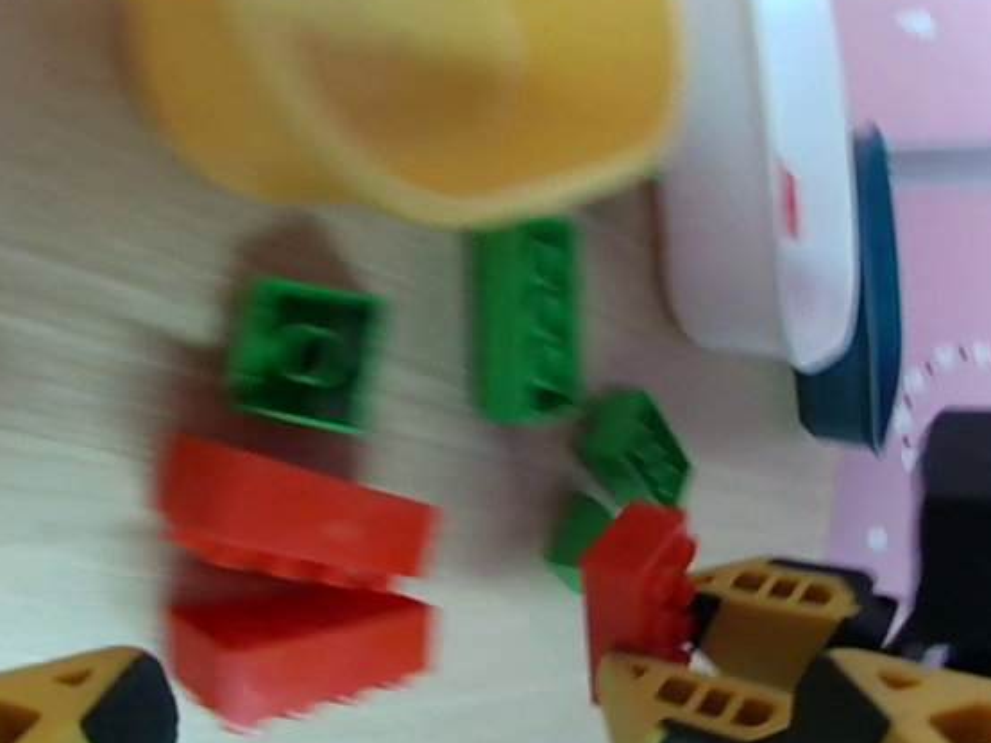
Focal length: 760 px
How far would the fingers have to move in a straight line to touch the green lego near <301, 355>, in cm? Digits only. 10.2
